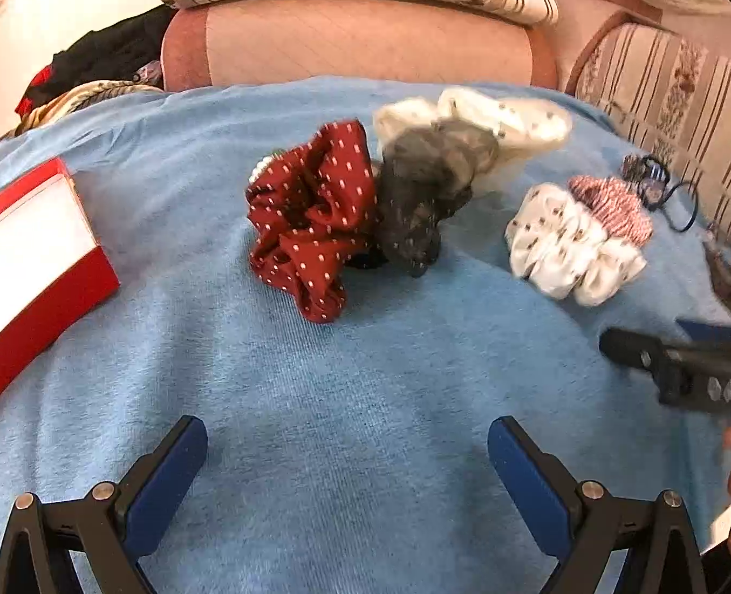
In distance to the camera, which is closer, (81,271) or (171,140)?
(81,271)

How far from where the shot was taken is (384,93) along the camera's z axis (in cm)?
37.4

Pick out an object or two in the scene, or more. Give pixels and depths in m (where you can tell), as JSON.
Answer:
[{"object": "red box", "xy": [0, 296]}, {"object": "pink sofa", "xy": [351, 42], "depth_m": 0.449}, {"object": "grey scrunchie", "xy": [421, 198], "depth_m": 0.134}, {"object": "red scrunchie", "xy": [313, 220], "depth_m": 0.136}, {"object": "blue blanket", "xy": [351, 366], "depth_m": 0.130}]

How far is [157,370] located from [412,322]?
0.376 feet

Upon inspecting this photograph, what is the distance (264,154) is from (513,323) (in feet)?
0.72

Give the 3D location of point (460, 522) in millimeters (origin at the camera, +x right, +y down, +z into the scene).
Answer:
(34, 77, 91)

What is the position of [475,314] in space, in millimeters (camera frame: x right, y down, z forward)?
(53, 8, 153)

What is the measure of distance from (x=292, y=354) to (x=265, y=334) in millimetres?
17

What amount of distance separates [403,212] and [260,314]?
7.7cm

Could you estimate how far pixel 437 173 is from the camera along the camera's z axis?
129mm

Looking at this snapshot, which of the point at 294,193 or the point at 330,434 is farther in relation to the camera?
the point at 294,193

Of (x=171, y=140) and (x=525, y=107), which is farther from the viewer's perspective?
(x=171, y=140)

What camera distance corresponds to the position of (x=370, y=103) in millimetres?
335

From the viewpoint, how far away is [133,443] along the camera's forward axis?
94 mm

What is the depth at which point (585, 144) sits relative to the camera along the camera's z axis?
37.6cm

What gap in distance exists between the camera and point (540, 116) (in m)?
0.15

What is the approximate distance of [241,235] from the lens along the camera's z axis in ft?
0.60

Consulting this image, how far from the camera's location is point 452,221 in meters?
0.20
